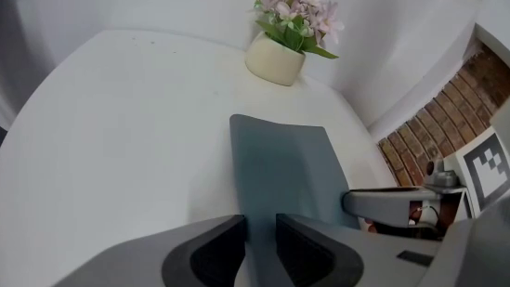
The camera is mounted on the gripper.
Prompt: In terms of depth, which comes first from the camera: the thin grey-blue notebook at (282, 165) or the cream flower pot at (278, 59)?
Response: thin grey-blue notebook

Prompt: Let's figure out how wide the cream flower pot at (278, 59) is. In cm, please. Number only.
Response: 7.3

